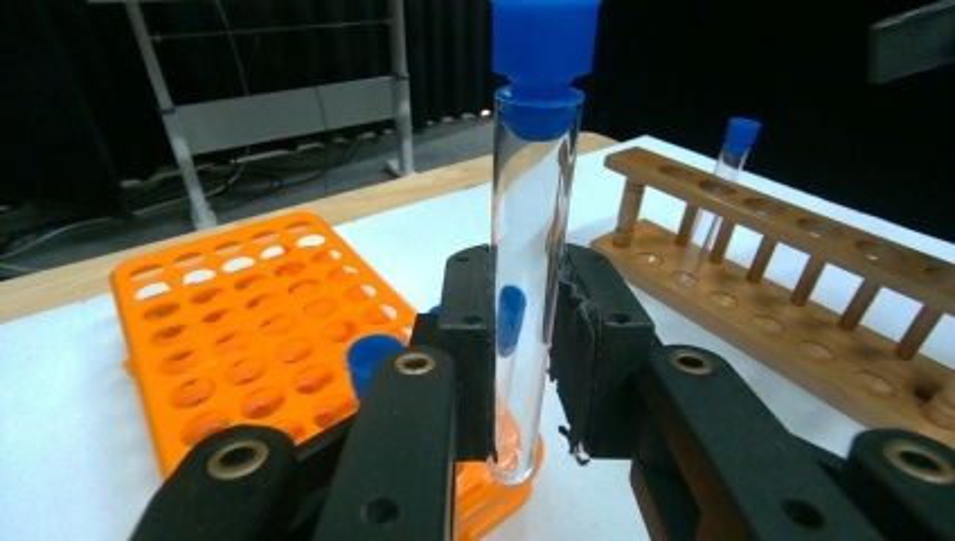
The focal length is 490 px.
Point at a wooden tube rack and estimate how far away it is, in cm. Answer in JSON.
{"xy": [863, 370], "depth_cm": 27.3}
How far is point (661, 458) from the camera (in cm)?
7.2
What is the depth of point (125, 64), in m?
1.692
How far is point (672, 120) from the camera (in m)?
1.209
